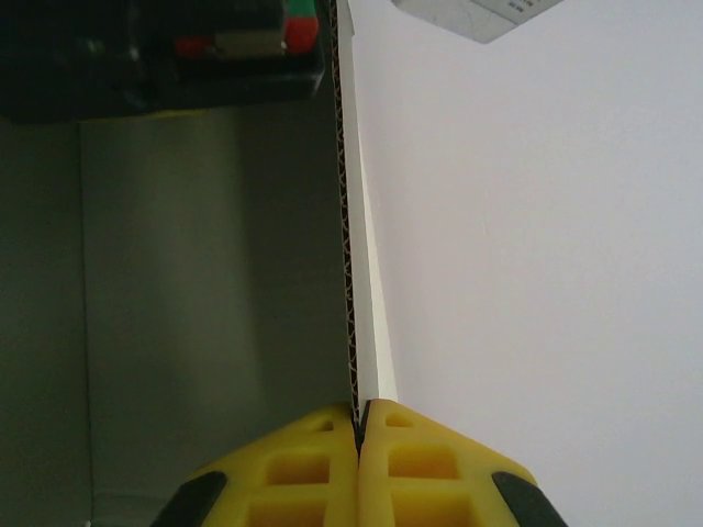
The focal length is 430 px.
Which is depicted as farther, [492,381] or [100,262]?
[492,381]

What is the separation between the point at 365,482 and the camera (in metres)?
0.06

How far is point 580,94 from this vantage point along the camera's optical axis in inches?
16.43

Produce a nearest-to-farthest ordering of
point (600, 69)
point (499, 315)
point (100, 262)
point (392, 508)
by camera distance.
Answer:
point (392, 508), point (100, 262), point (600, 69), point (499, 315)

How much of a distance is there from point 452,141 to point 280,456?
1.477 ft

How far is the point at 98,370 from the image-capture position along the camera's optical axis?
0.491 feet

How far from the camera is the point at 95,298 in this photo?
0.15m

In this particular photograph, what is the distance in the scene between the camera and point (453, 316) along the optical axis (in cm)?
50.1

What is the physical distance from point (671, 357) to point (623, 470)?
13.1 centimetres

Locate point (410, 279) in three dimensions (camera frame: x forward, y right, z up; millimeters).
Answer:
(511, 67, -20)

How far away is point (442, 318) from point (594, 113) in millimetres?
265

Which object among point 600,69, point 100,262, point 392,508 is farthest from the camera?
point 600,69

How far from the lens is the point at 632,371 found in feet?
1.42

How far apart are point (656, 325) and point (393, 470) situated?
1.504 feet

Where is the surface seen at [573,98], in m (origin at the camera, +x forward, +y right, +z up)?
(0.420, 0.217, 0.162)

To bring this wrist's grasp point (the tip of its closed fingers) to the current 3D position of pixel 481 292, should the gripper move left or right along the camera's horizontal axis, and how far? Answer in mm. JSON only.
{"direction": "right", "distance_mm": 143}

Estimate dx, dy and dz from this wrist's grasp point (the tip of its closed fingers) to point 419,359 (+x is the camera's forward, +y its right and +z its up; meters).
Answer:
(0.429, 0.078, -0.082)

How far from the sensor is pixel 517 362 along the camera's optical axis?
0.48 metres

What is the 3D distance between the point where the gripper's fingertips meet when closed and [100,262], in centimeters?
11.5

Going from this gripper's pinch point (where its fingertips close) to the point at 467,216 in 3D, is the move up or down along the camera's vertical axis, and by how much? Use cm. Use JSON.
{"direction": "up", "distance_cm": 8.7}

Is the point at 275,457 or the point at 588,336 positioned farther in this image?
the point at 588,336

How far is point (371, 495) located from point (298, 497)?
1.0 cm

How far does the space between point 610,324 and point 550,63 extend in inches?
10.64

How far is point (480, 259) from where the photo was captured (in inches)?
18.89

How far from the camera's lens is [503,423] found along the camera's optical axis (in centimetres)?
49.7

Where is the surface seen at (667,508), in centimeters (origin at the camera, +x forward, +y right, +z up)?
(44.2, 32.5, -25.6)
